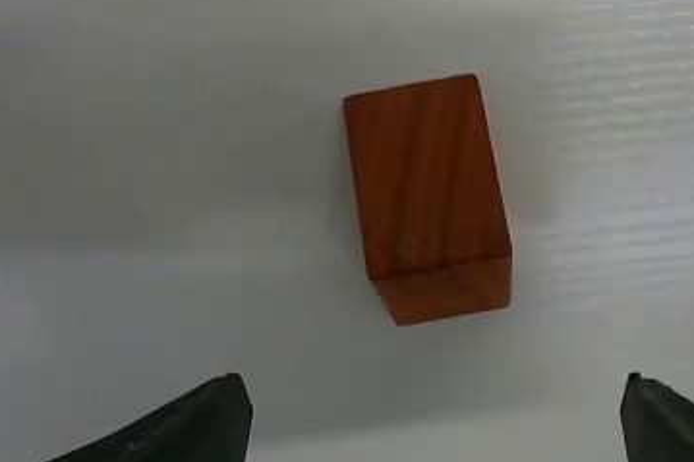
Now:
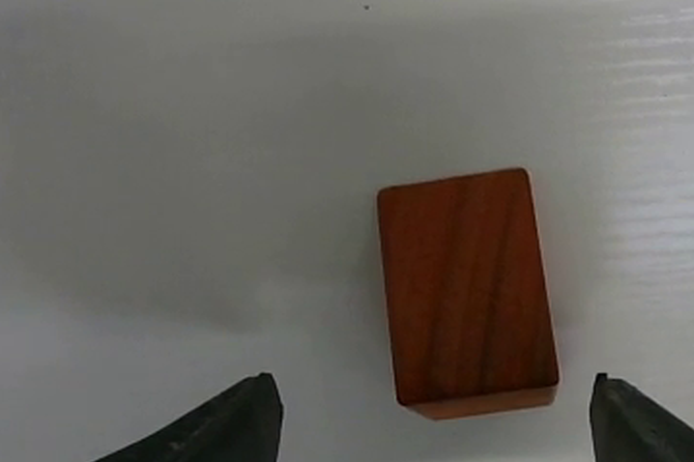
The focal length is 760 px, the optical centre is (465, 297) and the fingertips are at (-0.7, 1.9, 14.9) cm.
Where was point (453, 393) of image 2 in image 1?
[418, 267]
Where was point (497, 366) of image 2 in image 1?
[457, 242]
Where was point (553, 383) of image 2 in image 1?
[507, 254]
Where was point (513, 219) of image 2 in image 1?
[466, 117]
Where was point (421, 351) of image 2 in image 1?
[388, 231]
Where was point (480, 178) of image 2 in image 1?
[435, 84]
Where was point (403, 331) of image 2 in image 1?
[370, 213]
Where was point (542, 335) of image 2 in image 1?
[495, 213]
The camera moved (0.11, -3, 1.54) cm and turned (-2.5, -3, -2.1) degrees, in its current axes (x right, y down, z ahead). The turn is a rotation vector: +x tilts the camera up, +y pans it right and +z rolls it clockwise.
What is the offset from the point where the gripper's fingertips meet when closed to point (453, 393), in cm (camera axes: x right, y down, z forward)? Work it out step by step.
Same point in image 1: (418, 267)
Lens distortion: small
Corrected for the turn = (418, 267) rotated by (2.5, 3, 2.1) degrees = (460, 233)
Shift in y = 233 − 393 = -160 px
Pixels from centre = 233 − 297 = -64 px
Depth = (focal length × move down − pixels from centre × move ahead) / shift = (760 × (-3) − (-64) × 1.54) / (-160) = (-2280 − (-98.56)) / (-160) = -2181.44 / (-160) = 13.6 cm
Right of the camera = (x − centre x) × depth / focal length = (453 − 465) × 13.6 / 760 = -0.2 cm
Down from the camera = (y − centre y) × depth / focal length = (393 − 297) × 13.6 / 760 = 1.7 cm
Offset = (right, down, depth) − fingertips = (-0.2, 1.7, 13.6) − (-0.7, 1.9, 14.9) = (0.5, -0.2, -1.3) cm
Between the fingers? maybe
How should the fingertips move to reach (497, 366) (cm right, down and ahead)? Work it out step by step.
Same point in image 1: (457, 242)
Lens distortion: small
Corrected for the turn = (457, 242) rotated by (2.5, 3, 2.1) degrees = (500, 209)
Shift in y = 209 − 366 = -157 px
Pixels from centre = 209 − 297 = -88 px
Depth = (focal length × move down − pixels from centre × move ahead) / shift = (760 × (-3) − (-88) × 1.54) / (-157) = (-2280 − (-135.52)) / (-157) = -2144.48 / (-157) = 13.7 cm
Right of the camera = (x − centre x) × depth / focal length = (497 − 465) × 13.7 / 760 = 0.6 cm
Down from the camera = (y − centre y) × depth / focal length = (366 − 297) × 13.7 / 760 = 1.2 cm
Offset = (right, down, depth) − fingertips = (0.6, 1.2, 13.7) − (-0.7, 1.9, 14.9) = (1.3, -0.7, -1.2) cm
Between the fingers? maybe
